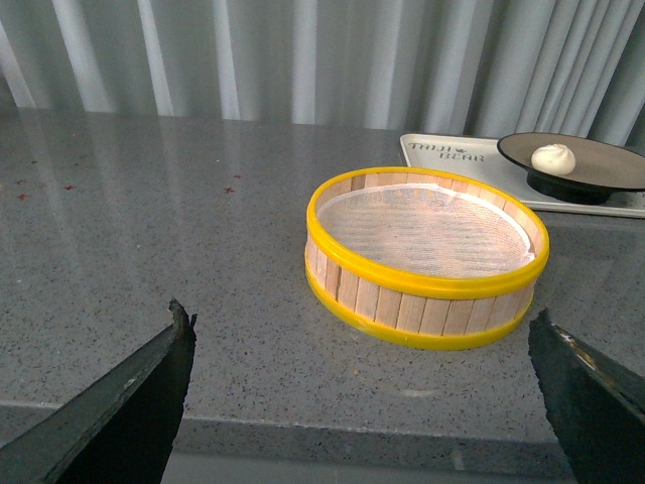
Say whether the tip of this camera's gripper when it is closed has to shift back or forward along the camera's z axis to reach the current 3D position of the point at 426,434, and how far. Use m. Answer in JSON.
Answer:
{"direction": "forward", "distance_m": 0.153}

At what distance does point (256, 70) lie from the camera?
790 millimetres

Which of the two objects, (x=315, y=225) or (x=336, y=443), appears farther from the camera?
(x=315, y=225)

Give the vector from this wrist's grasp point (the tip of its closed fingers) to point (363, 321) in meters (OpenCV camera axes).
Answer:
(0.024, 0.037, 0.219)

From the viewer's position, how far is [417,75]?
0.77 metres

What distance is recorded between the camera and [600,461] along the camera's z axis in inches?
3.07

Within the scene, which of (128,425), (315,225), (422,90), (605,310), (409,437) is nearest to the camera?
(128,425)

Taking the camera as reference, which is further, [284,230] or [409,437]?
[284,230]

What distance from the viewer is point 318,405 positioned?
0.27 metres

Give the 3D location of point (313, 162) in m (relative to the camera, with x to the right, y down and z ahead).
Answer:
(-0.013, -0.138, 0.653)

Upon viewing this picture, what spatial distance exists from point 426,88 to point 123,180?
1.906ft

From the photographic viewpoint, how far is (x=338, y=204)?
1.420 ft

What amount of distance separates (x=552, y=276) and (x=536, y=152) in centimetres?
23.4

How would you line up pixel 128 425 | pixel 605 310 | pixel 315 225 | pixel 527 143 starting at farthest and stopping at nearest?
pixel 527 143
pixel 605 310
pixel 315 225
pixel 128 425

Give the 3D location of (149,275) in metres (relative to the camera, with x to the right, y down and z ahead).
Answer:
(-0.163, 0.026, 0.380)

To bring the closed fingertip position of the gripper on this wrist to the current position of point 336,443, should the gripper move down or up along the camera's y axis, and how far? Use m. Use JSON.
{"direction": "down", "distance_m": 0.105}

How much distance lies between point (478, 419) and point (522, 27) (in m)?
0.69

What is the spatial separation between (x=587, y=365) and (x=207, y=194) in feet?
1.66

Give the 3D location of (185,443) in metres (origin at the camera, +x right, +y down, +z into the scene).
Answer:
(-0.091, 0.131, 0.268)

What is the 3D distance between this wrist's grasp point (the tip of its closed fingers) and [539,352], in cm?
4.4

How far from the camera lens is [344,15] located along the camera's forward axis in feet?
2.40

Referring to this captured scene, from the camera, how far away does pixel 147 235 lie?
439 mm

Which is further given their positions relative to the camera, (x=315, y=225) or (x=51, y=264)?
(x=51, y=264)

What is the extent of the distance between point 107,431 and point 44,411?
257 millimetres

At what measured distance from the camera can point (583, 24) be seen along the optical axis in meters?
0.67

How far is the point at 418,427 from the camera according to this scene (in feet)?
0.85

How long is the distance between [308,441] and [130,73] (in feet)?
2.75
